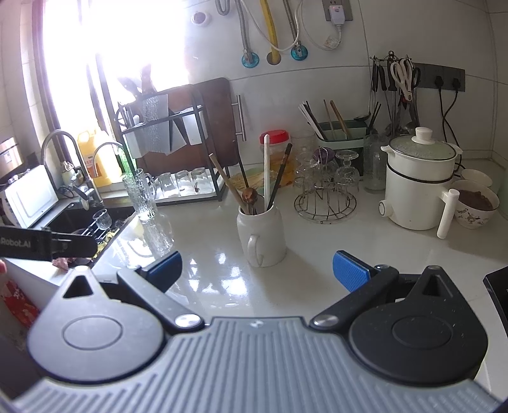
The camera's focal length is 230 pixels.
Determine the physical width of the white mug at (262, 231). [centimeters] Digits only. 8.7
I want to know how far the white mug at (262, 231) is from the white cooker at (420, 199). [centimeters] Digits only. 34.7
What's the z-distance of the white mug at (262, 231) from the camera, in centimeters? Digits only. 42.5
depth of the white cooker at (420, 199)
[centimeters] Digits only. 41.7
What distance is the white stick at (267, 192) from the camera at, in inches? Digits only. 17.9
